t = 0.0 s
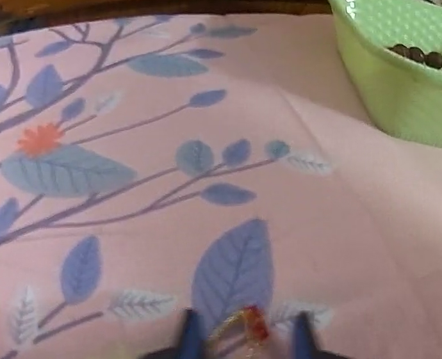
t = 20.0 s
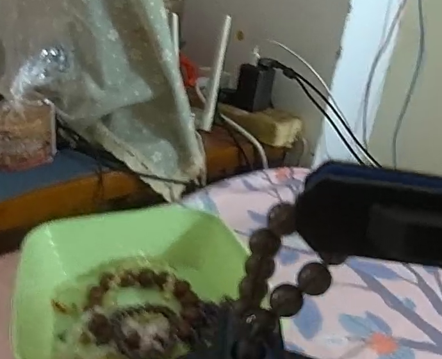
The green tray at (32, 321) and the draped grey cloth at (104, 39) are 29.0 centimetres apart.
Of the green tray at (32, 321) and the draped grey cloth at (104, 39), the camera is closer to the green tray.
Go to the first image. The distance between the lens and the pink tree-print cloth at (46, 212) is 15.5 centimetres.
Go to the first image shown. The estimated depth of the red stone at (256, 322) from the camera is 12.6 centimetres.
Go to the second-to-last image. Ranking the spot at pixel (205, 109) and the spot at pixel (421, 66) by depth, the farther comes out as the spot at pixel (205, 109).
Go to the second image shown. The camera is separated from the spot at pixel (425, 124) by 55.4 centimetres.
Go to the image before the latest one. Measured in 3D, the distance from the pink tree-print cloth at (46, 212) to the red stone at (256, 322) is 9.7 centimetres.
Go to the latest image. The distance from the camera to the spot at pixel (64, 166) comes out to 42.3 centimetres.
